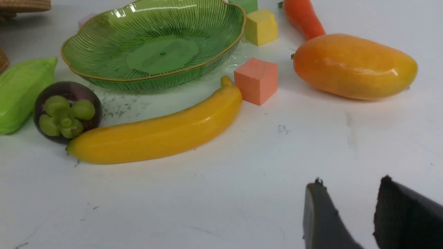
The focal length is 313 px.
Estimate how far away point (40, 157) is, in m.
0.32
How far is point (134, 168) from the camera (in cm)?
29.5
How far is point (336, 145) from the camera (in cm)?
28.7
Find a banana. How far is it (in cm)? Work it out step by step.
Pixel: (159, 133)
Edges: (86, 161), (242, 98)
Size in pixels = √((242 − 86)² + (161 − 98)²) = 168 px
Actual size ≈ 16.2 cm
Depth = focal length × actual size ÷ size in pixels = 313 × 16.2 ÷ 168 = 30.2 cm
